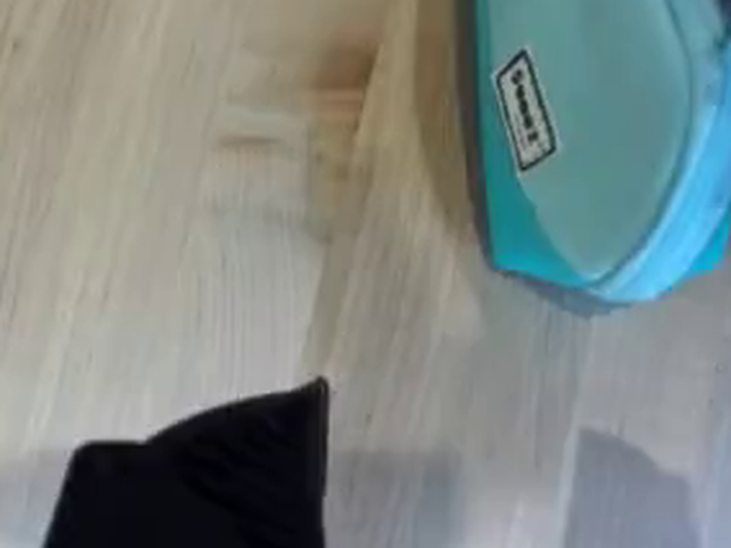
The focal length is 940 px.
The spot at pixel <353, 544> vs the teal bag at <601, 91>: is the first one nearer the camera?
No
What depth does the camera see the spot at pixel <580, 165> at? No need to be exact. Use a full sentence.
The spot at pixel <580, 165> appears at a camera distance of 254 mm.
Range to the spot at pixel <268, 307>? No need to be exact. Use a full sentence.
The distance from the camera to the spot at pixel <268, 307> is 306 mm.
For this image, determine the depth of the spot at pixel <220, 19>. No need to be exact. Use a full sentence.
In camera coordinates, the spot at pixel <220, 19> has a depth of 326 mm.
which is deeper the spot at pixel <683, 189> or the spot at pixel <526, 217>
Use a full sentence.
Of the pair the spot at pixel <683, 189> and the spot at pixel <526, 217>, the one farther out is the spot at pixel <526, 217>.
Are the camera and the spot at pixel <683, 454> separated by more than 600 mm?
No
